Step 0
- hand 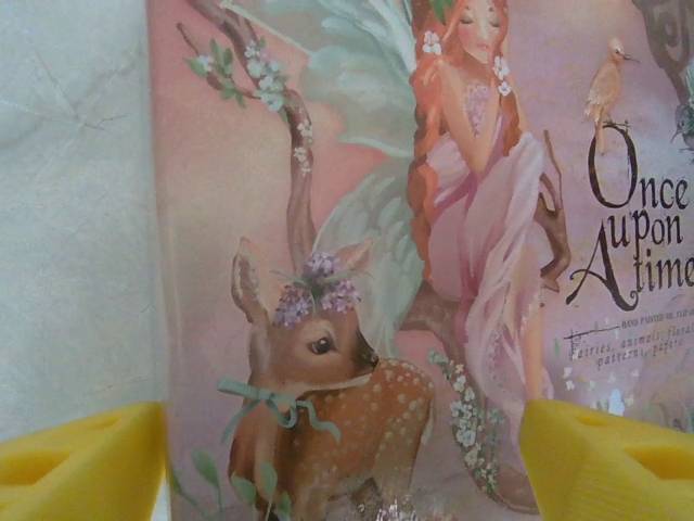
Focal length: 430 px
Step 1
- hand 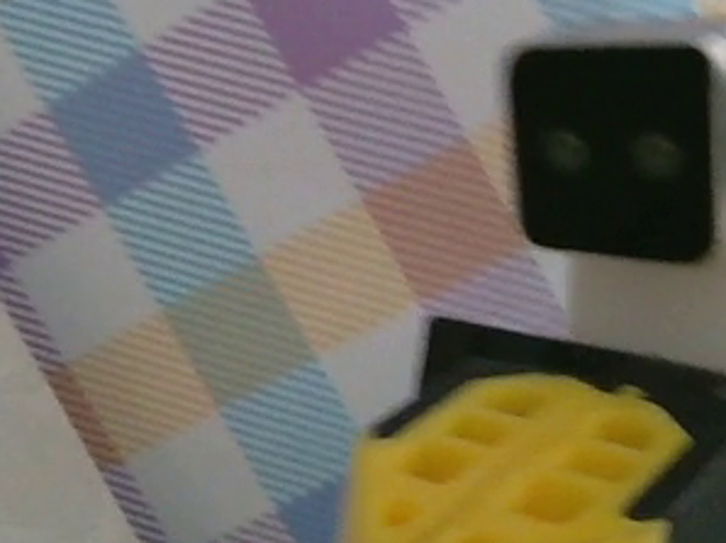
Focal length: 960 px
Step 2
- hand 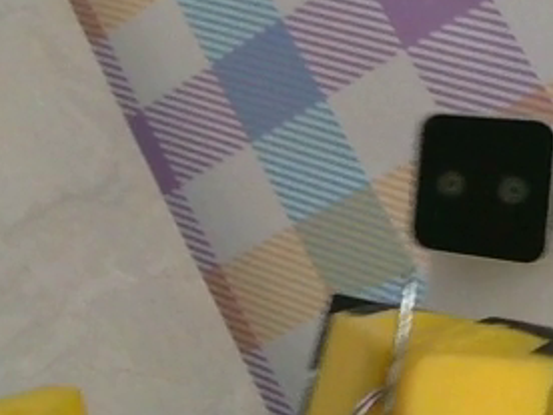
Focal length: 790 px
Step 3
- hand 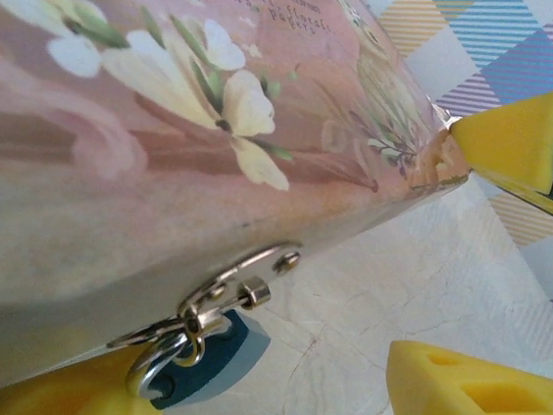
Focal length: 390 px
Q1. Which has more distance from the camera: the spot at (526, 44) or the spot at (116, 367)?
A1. spot at (526, 44)

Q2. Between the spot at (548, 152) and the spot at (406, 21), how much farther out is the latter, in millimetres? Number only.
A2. 502

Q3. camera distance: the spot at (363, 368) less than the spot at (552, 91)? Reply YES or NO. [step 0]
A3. YES

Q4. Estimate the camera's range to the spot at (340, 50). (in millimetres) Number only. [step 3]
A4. 100

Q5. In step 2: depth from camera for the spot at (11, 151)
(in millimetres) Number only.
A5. 584

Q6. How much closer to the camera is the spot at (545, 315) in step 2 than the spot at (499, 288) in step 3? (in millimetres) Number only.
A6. 160

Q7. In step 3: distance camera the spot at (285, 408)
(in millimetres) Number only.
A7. 139

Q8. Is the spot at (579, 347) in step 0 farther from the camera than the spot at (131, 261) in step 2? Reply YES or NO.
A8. NO

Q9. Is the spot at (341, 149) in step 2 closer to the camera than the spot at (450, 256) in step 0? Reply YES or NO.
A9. NO

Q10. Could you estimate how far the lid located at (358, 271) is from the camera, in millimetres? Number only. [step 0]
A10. 88

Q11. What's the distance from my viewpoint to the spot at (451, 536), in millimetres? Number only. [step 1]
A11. 124

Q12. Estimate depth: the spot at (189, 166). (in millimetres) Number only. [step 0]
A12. 73

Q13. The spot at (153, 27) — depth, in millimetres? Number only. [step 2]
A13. 788

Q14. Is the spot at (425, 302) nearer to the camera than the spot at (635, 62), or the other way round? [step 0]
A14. spot at (425, 302)

